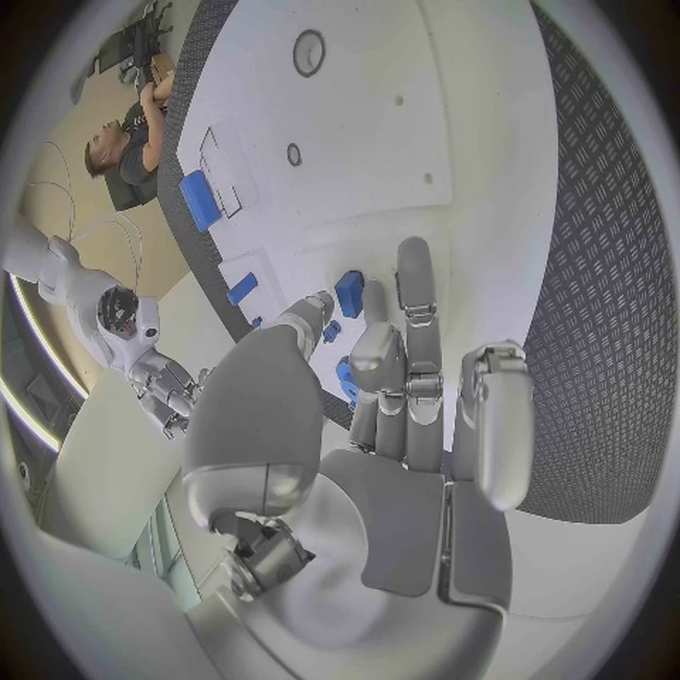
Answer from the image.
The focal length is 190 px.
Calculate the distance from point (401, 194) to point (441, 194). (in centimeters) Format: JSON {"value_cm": 1.9}
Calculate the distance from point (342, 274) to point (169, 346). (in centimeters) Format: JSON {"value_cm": 133.4}
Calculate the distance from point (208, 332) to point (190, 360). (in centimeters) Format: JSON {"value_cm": 19.6}
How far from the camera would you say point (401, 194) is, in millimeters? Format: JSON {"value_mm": 80}
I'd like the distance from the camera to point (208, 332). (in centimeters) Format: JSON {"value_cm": 110.8}
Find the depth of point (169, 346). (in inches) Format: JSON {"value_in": 36.0}
